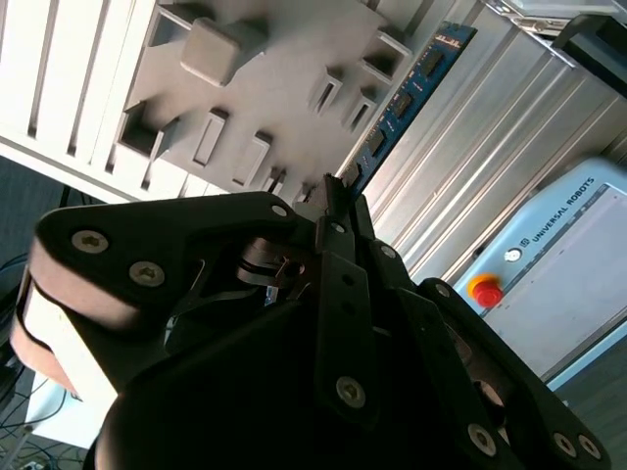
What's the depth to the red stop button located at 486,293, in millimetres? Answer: 417 mm
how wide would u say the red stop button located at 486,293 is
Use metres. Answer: 0.028 m
